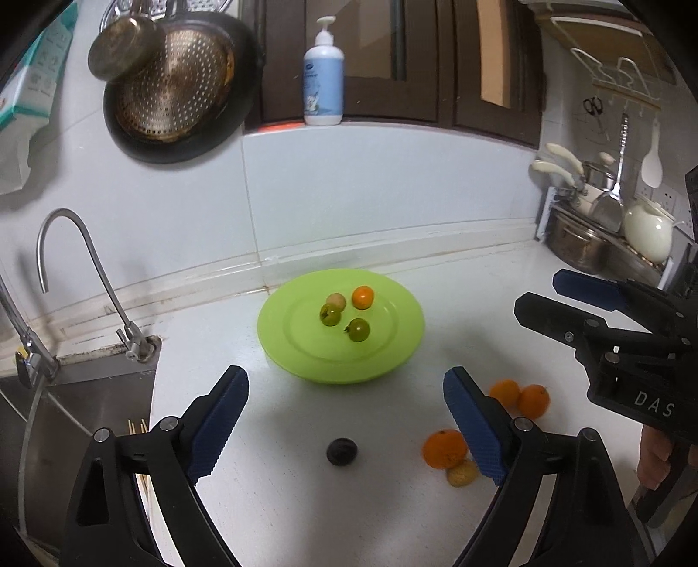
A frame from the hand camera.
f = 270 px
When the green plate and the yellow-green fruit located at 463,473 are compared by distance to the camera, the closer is the yellow-green fruit.
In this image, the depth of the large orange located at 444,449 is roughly 0.19 m.
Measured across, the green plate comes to 0.22 m.
